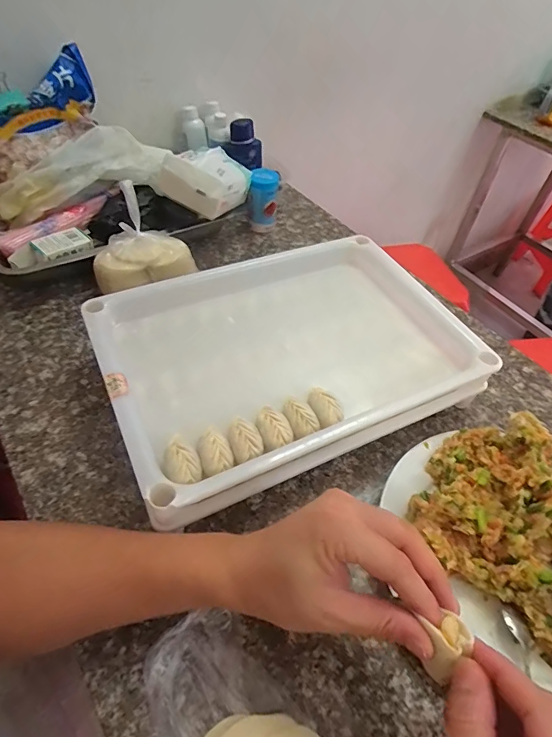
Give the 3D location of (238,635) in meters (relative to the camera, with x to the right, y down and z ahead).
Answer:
(-0.029, 0.212, 0.338)

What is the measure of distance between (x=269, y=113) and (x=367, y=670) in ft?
3.836

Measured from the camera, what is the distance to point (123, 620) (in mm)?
307

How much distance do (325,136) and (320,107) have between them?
91 millimetres

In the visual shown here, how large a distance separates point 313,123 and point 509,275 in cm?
123.9

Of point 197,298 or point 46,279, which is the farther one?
point 46,279

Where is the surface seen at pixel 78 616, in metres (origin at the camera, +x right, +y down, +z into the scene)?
(-0.137, 0.172, 0.296)

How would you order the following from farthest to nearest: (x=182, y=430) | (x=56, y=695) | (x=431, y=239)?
(x=431, y=239) → (x=56, y=695) → (x=182, y=430)

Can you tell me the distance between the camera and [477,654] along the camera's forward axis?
243 millimetres

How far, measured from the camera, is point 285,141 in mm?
1188

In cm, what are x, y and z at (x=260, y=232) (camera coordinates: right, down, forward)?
(-2.6, -22.8, 71.4)

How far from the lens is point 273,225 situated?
2.360 ft

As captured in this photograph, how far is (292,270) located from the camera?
0.548m

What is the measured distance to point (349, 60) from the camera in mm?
1083

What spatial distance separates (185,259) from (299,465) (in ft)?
1.096

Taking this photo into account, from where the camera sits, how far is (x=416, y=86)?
1.187 metres

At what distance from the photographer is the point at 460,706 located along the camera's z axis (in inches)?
8.87

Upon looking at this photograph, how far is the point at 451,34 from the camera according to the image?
109.9 cm

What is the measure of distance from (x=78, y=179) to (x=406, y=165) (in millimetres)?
1106

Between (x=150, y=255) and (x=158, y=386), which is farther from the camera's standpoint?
(x=150, y=255)

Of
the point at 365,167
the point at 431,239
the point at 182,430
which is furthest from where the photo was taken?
the point at 431,239

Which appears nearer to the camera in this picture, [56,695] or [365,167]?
[56,695]

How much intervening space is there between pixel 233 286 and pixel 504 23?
118.0cm
